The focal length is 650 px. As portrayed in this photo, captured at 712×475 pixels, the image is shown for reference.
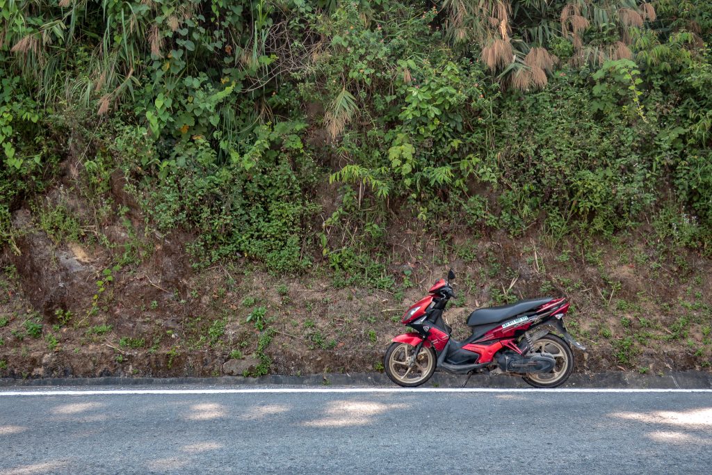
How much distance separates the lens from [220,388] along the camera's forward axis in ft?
25.0

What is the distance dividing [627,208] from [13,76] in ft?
34.0

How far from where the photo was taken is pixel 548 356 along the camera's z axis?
7164mm

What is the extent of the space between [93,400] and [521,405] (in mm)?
4382

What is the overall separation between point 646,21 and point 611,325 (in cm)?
621

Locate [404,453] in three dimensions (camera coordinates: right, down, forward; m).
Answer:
(0.36, 1.61, 4.82)

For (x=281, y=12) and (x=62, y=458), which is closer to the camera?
(x=62, y=458)

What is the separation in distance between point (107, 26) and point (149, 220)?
3292 millimetres

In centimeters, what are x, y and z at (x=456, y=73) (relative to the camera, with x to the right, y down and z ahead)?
(163, -266, 1053)

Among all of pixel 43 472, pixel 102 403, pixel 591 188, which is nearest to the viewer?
pixel 43 472

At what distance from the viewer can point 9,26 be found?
33.9 ft

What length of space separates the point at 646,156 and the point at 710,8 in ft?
10.0

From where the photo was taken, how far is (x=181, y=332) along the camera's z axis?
360 inches

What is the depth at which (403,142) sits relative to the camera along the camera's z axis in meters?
10.5

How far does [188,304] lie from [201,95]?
3449mm

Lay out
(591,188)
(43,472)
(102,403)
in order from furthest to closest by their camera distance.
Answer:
(591,188), (102,403), (43,472)

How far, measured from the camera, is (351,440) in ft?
16.9

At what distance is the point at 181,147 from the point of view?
1066 centimetres

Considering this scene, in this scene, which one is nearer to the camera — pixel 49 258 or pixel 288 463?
pixel 288 463

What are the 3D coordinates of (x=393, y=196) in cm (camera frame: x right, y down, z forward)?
(64, -69, 1098)

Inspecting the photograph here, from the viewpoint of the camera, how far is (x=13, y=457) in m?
4.82

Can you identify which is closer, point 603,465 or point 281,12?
point 603,465

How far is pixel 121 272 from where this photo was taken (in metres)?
10.1
